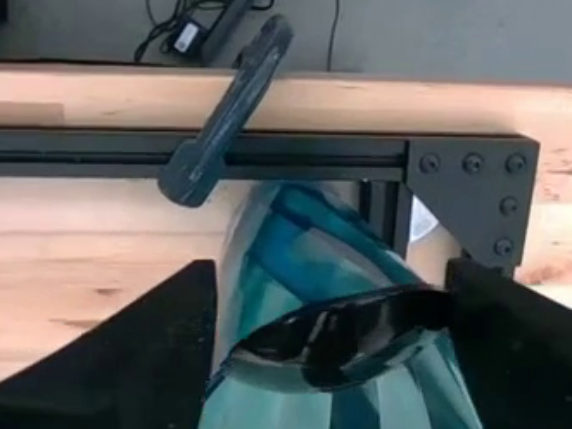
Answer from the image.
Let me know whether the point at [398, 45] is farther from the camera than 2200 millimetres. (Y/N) N.
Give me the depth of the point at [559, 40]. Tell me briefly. 1066 millimetres from the camera.
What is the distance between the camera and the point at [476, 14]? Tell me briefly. 1039 millimetres from the camera.
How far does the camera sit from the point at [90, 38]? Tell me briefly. 995 millimetres, roughly.
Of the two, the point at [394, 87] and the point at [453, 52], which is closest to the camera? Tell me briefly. Looks like the point at [394, 87].
